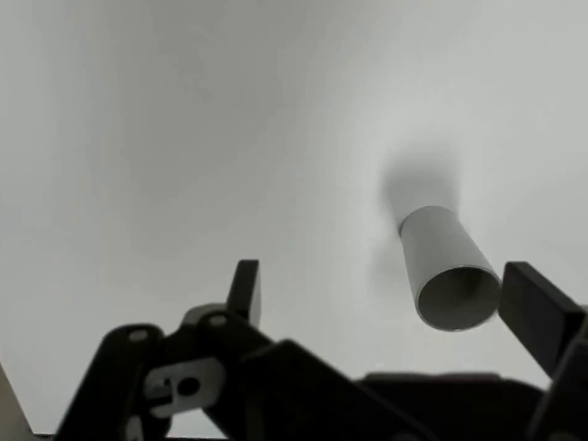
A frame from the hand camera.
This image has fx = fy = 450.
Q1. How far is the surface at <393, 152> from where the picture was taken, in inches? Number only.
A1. 19

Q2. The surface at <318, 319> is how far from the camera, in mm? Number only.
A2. 628

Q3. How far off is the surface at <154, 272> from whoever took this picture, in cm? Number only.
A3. 59

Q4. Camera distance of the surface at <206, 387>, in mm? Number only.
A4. 116

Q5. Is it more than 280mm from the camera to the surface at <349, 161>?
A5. yep

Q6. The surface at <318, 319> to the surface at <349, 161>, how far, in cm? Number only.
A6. 24

